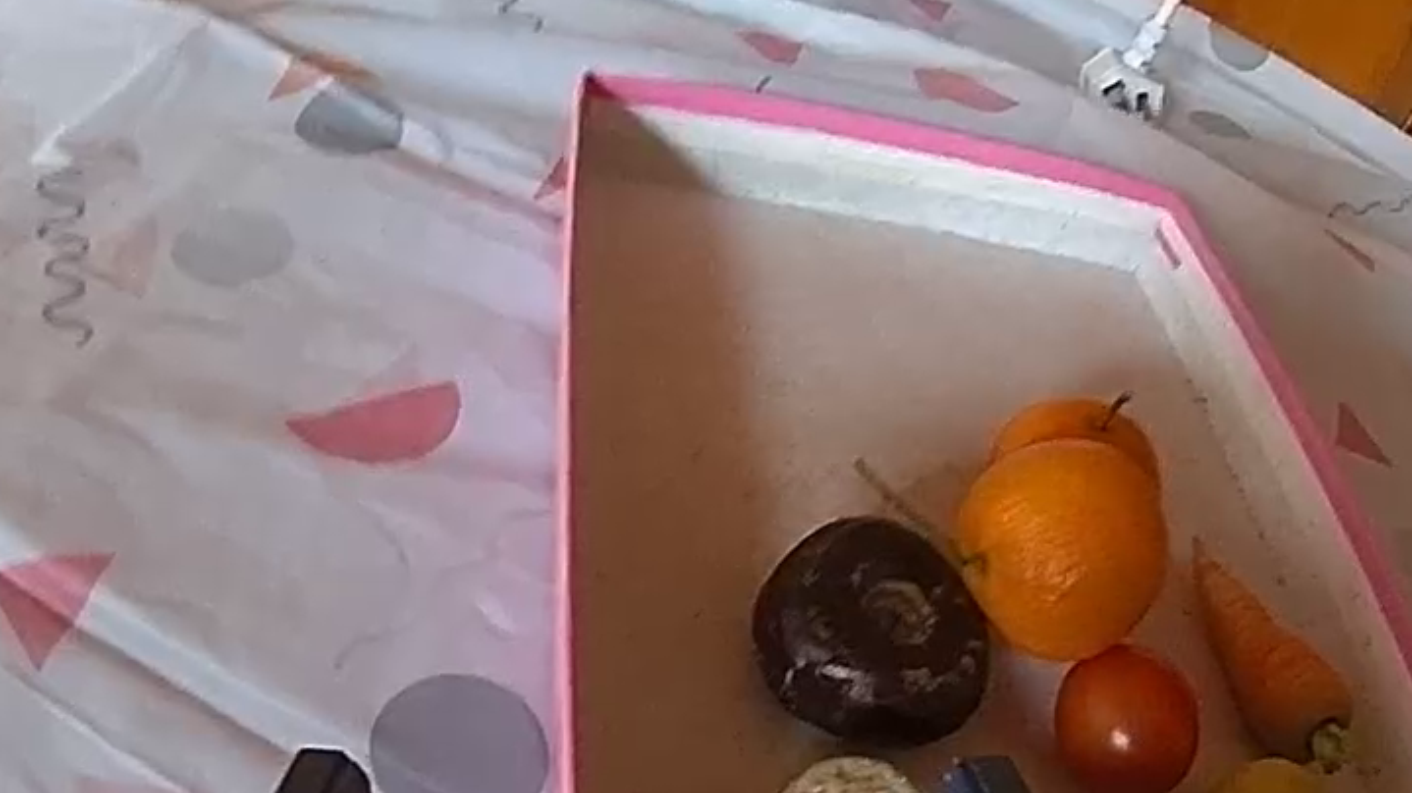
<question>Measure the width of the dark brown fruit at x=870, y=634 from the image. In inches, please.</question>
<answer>Approximately 1.7 inches.</answer>
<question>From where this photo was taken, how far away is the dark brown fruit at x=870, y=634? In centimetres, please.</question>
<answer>Approximately 20.7 centimetres.</answer>
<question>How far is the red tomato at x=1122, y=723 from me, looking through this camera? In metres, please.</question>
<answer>Approximately 0.208 metres.</answer>
